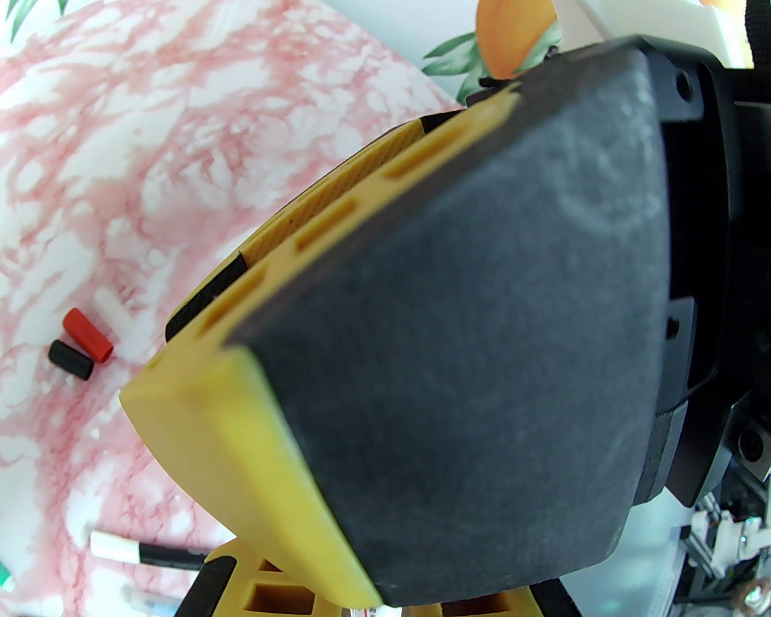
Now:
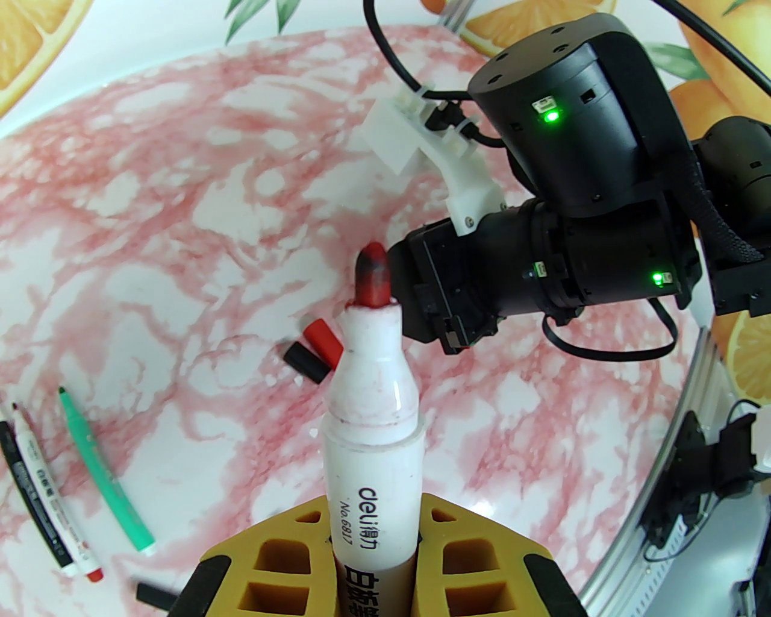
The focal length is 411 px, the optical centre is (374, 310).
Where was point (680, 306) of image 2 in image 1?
moved
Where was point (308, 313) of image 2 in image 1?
[67, 304]
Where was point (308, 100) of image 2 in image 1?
[73, 76]
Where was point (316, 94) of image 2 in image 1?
[82, 66]
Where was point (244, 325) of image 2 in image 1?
[15, 336]
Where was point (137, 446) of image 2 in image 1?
out of view
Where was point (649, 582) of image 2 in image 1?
hidden
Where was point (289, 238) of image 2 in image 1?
[45, 229]
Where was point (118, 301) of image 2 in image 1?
out of view
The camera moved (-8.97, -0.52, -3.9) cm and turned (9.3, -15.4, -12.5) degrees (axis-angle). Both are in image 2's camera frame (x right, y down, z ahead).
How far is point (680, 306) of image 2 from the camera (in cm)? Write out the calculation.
In image 1: it moved, so can't triangulate
Estimated depth ≈ 14.4 cm
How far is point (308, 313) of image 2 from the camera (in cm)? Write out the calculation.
In image 1: (67, 304)
Lens distortion: too large to triangulate
Estimated depth ≈ 29.3 cm
